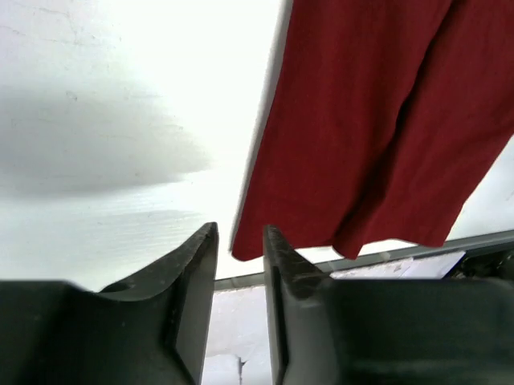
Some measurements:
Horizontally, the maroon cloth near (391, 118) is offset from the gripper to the right.
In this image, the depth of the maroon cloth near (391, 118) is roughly 183 mm.
